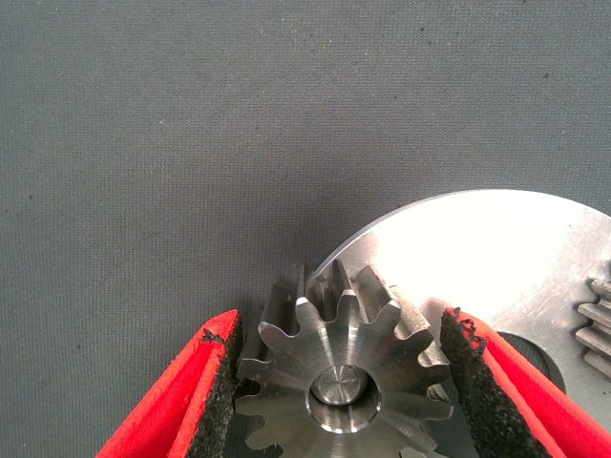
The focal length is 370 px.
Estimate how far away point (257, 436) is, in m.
0.083
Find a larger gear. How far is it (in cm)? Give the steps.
Pixel: (348, 367)
Opposite edges: (241, 359), (445, 359)
Span in pixels = 445 - 241 = 204 px
True span ~ 4.5 cm
Distance = focal length * true span / span in pixels = 370 * 4.5 / 204 = 8.2 cm
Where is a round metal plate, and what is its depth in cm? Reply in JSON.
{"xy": [510, 257], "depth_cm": 10.6}
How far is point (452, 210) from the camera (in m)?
0.105
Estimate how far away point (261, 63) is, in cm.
10.8
